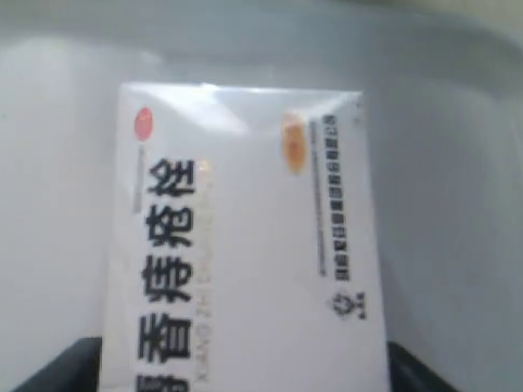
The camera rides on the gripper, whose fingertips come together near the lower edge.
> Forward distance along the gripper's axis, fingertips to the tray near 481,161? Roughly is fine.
approx. 0.06 m
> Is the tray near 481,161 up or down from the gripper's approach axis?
up
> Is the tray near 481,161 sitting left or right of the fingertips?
right
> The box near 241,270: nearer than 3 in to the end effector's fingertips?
yes
